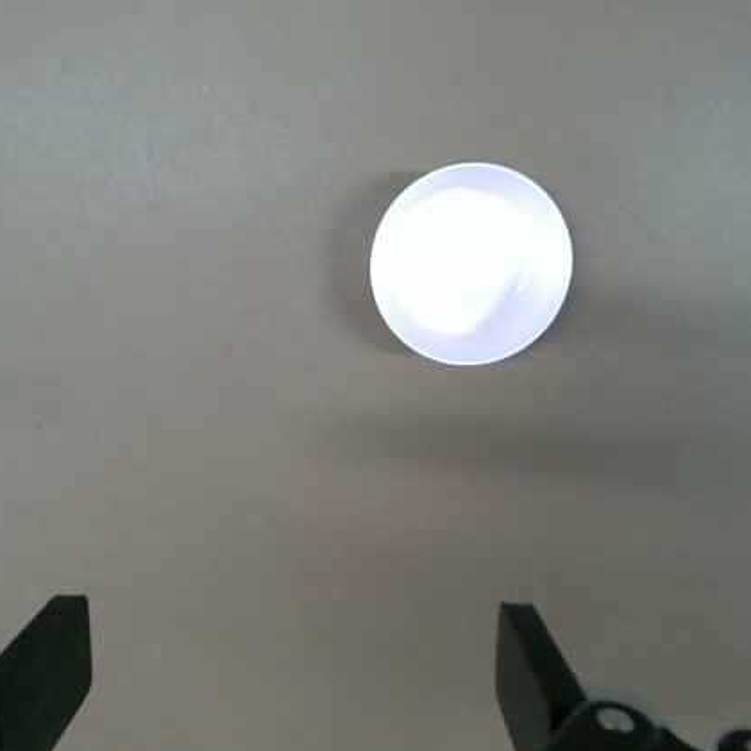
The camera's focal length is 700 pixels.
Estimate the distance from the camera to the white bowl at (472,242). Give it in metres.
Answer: 0.441
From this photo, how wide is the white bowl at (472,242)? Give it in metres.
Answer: 0.122
